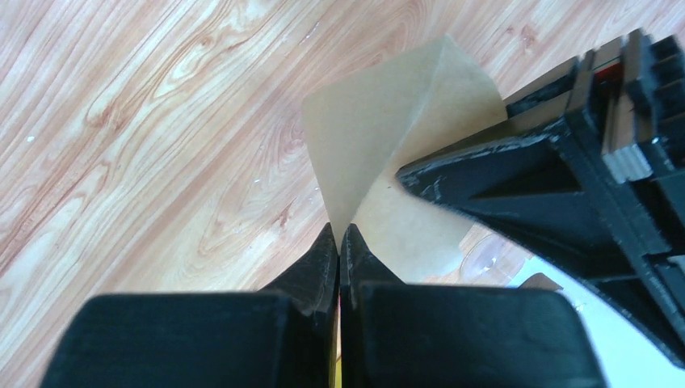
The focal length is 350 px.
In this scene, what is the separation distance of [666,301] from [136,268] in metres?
0.283

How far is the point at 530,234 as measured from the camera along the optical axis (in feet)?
0.448

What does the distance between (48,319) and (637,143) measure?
321 millimetres

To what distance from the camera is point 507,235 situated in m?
0.139

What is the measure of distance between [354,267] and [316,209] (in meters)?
0.210

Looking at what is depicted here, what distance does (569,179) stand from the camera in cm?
11.0

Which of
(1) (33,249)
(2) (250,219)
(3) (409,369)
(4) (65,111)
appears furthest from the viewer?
(2) (250,219)

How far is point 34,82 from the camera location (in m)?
0.168

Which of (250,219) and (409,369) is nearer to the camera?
(409,369)

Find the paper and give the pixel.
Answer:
(379,129)

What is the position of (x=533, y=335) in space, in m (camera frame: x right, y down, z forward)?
(0.018, 0.013, 0.032)

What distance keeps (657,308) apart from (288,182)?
0.220m

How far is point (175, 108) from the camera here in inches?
8.08

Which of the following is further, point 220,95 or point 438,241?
point 220,95

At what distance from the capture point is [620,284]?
0.394ft

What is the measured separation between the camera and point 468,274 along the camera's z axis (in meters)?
0.516

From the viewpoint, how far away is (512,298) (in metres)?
0.034

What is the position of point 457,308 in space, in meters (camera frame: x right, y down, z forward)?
(0.011, 0.011, 0.033)
